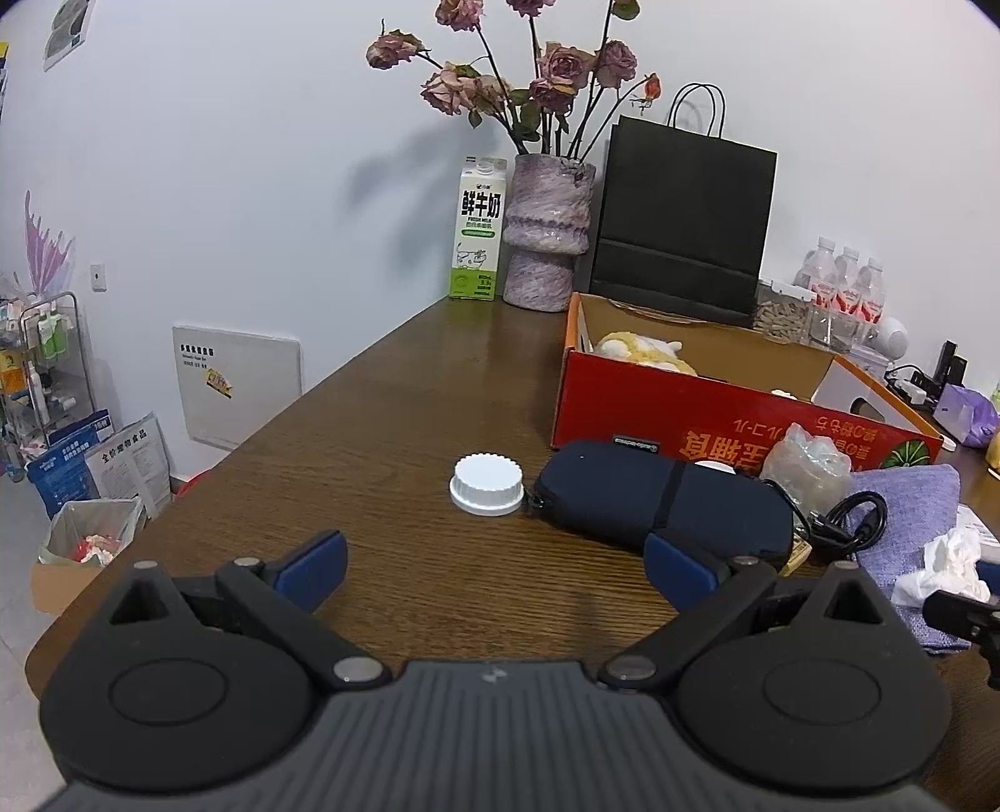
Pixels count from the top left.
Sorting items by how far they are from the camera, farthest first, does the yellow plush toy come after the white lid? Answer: no
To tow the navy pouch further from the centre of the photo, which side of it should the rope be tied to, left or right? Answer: right
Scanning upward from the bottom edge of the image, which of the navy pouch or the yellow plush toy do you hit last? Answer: the yellow plush toy
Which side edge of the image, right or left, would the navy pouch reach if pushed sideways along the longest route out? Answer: left
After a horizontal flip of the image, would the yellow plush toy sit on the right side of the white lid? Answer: no
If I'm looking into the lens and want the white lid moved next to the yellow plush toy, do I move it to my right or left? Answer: left
